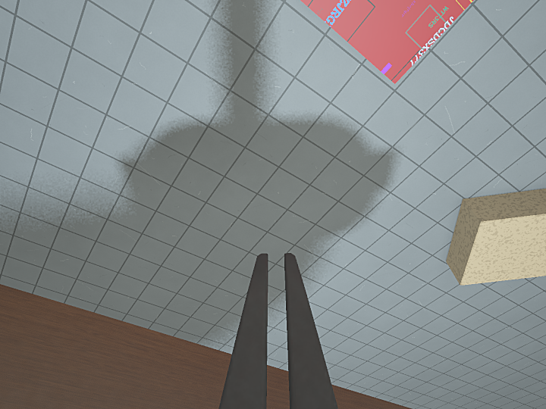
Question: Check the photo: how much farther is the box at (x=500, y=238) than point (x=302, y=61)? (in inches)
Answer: about 2.3 inches

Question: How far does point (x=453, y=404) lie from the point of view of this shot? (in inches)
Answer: about 21.5 inches

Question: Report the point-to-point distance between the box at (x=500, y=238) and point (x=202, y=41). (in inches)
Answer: about 10.4 inches

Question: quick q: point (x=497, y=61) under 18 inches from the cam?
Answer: yes

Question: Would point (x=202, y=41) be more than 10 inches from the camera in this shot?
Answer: no

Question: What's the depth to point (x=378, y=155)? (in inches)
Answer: about 10.0 inches

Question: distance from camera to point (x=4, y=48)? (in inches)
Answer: about 7.8 inches

